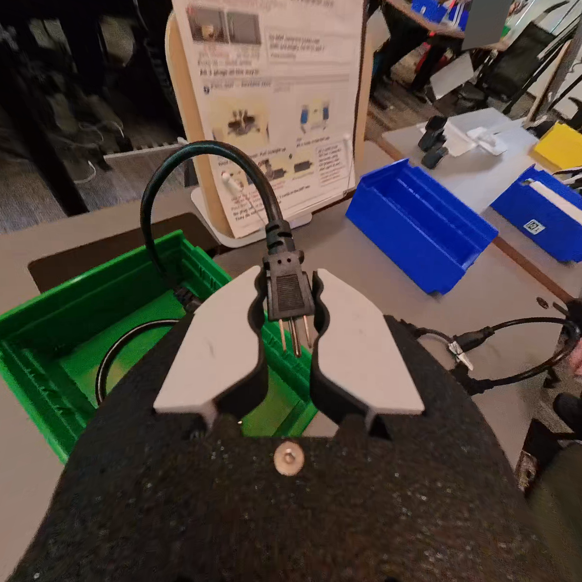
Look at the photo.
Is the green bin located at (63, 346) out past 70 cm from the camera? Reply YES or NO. NO
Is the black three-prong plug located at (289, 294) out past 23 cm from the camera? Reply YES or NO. NO
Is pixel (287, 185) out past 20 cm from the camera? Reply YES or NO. YES
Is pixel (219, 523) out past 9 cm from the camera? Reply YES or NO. NO
